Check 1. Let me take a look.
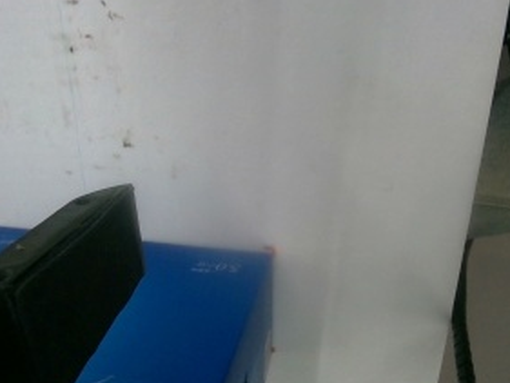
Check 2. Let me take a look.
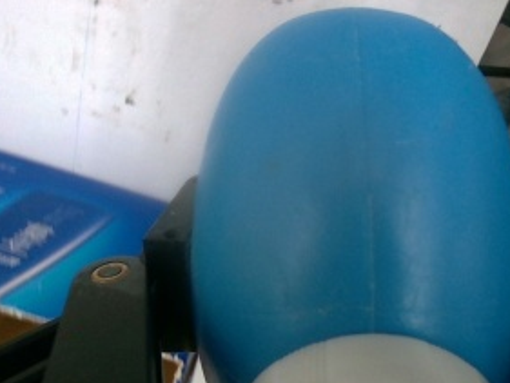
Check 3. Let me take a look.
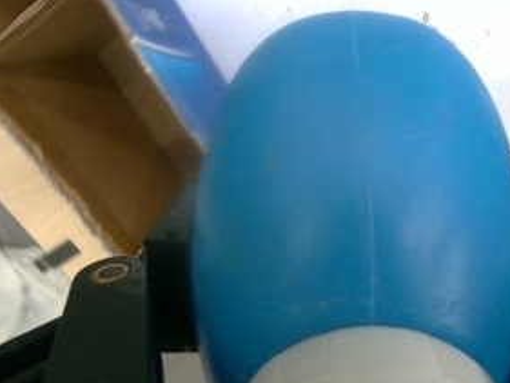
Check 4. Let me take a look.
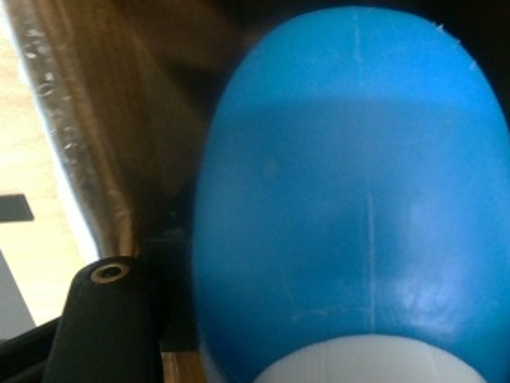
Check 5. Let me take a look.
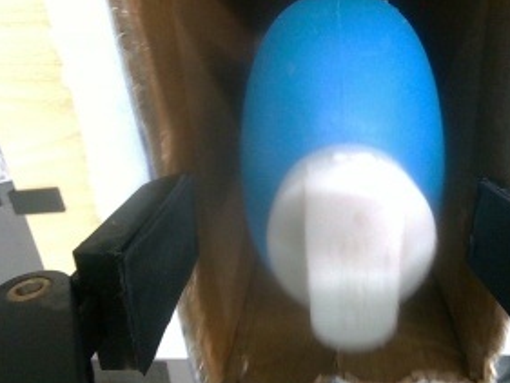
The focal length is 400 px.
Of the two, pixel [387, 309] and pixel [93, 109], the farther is pixel [93, 109].
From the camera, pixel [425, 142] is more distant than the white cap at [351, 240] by 0.021 metres.
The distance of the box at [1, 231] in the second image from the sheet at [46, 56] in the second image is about 0.145 metres.
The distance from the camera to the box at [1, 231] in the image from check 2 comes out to 0.271 metres.
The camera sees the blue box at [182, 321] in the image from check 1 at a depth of 0.235 metres.
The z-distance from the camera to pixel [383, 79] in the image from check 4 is 0.065 metres.
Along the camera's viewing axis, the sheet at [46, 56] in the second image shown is 0.329 metres out.
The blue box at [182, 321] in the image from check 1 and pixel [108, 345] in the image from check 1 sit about 0.040 metres from each other.
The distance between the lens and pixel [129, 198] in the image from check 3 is 0.320 metres.
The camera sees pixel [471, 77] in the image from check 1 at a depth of 0.239 metres.
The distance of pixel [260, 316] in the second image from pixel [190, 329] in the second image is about 0.025 metres.
